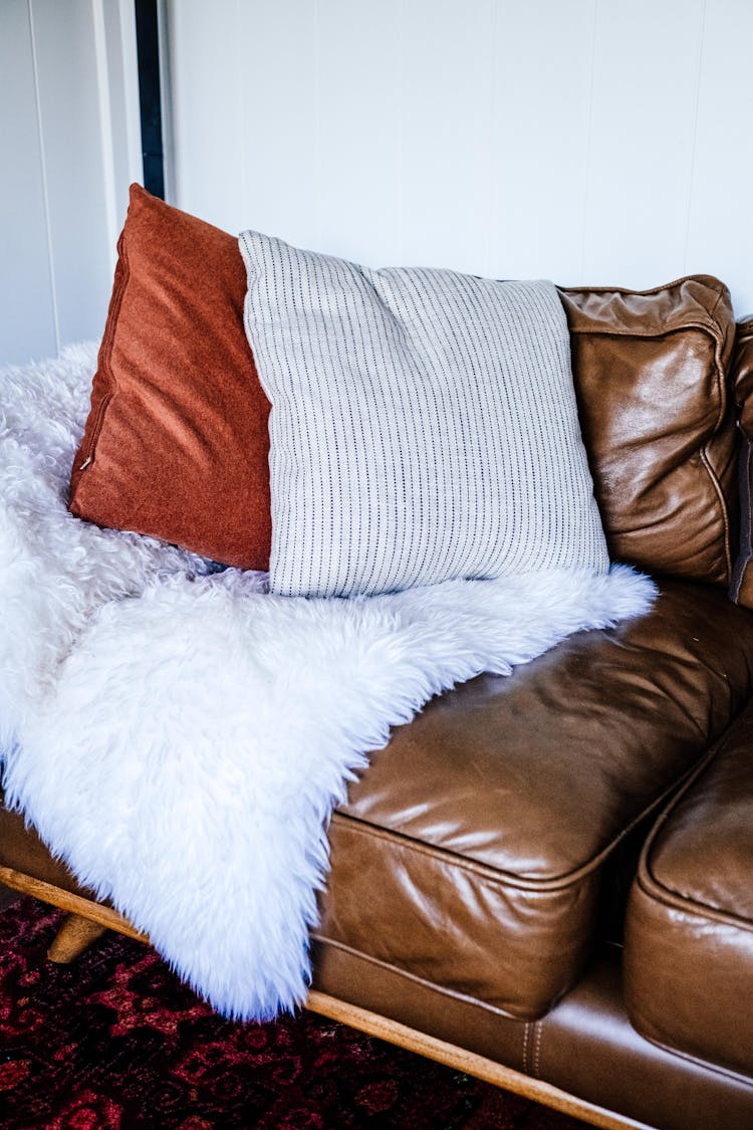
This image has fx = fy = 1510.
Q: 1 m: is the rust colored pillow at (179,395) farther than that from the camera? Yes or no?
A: yes
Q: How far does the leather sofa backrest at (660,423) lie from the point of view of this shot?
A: 2.22 m
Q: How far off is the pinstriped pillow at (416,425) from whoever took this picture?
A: 2.00 m
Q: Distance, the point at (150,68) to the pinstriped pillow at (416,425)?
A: 1.30 m
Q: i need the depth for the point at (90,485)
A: 2.02 m
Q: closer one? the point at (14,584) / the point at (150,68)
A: the point at (14,584)
